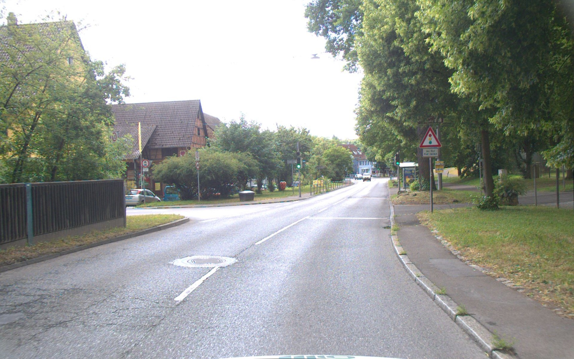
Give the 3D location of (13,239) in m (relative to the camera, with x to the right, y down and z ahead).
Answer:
(-4.96, 1.06, 8.62)

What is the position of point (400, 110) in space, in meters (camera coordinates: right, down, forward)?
(3.30, -1.91, 14.72)

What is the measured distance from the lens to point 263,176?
159 ft

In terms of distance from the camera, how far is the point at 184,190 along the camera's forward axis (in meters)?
38.4

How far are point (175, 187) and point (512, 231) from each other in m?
30.2

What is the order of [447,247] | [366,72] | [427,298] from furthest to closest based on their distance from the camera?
[366,72] > [447,247] > [427,298]

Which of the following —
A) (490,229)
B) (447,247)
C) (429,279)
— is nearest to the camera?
(429,279)

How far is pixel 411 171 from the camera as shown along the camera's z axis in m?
52.0

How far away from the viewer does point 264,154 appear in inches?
1756

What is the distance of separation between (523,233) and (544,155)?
65.8 inches

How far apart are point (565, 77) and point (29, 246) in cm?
1073

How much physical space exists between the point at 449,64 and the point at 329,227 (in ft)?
27.8

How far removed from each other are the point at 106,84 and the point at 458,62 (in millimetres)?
12193

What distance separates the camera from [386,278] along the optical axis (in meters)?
7.79

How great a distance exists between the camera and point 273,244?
11470 mm

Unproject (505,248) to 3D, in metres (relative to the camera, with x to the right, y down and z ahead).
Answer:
(4.02, 1.30, 9.09)

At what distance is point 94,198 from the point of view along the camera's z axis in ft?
37.8

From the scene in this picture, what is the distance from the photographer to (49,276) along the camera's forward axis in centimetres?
749

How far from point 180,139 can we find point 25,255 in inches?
1944

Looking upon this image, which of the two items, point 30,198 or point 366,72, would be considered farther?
point 366,72

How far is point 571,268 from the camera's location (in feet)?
23.2

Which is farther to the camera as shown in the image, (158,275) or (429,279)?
(158,275)

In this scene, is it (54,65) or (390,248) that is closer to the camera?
(390,248)
